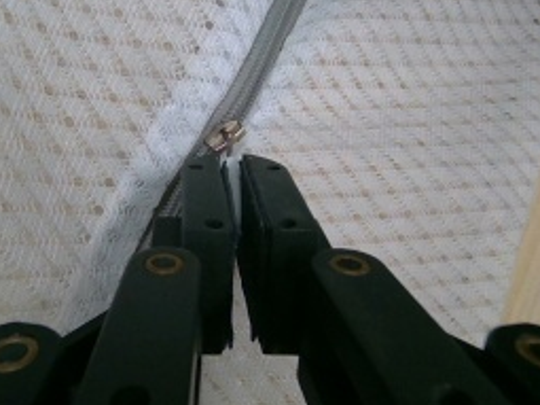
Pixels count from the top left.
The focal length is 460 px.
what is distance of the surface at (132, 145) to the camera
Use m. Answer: The camera is 0.116 m from the surface at (132, 145).
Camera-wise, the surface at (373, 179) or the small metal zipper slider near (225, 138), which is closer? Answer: The small metal zipper slider near (225, 138).
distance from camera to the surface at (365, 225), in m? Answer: That's 0.134 m.
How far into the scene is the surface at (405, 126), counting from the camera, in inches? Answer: I'd say 5.7 in.
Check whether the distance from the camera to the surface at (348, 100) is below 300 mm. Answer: Yes
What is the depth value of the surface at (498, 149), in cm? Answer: I'd say 15.3 cm.
